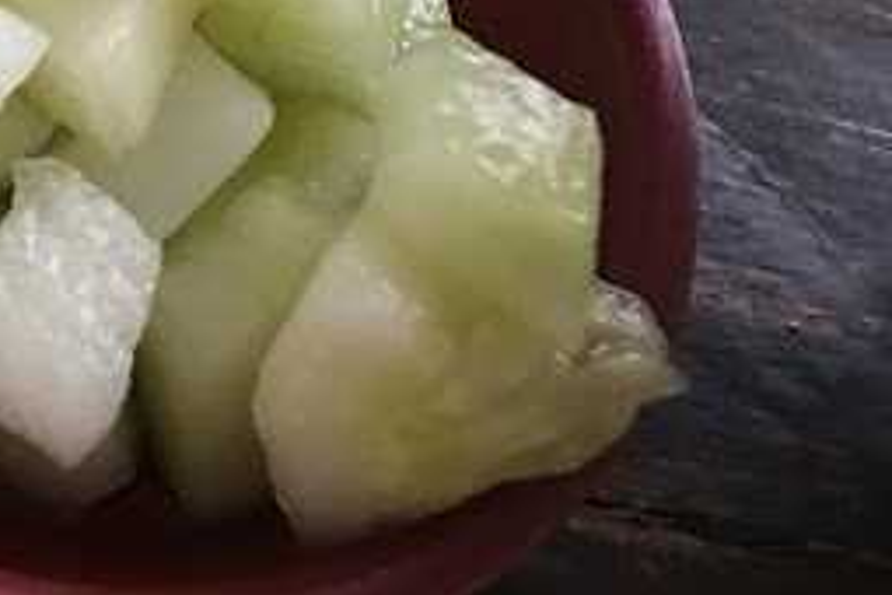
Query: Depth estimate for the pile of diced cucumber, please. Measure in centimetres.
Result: 38
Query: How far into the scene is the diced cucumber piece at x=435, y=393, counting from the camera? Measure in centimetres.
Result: 37
